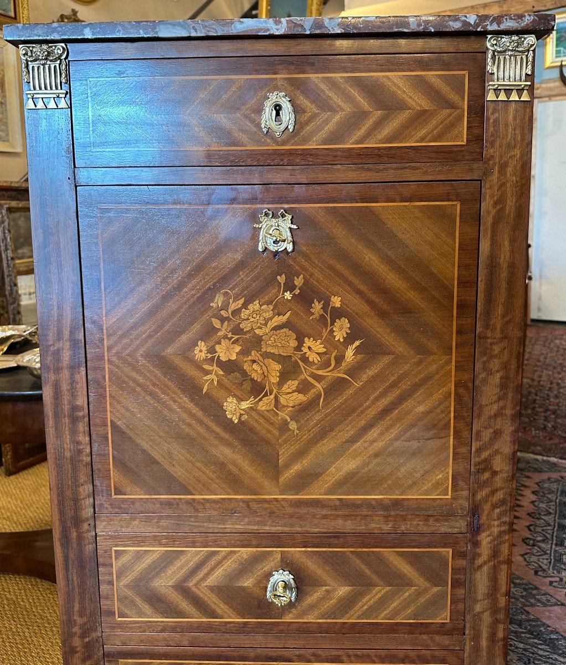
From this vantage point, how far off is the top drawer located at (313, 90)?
I'd estimate 115.7 centimeters.

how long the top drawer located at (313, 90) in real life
I make the top drawer located at (313, 90) about 51.2 centimeters.

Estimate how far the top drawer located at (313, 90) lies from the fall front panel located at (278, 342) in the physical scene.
That's roughly 32.2 centimeters.

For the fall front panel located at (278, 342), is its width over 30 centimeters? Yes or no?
Yes

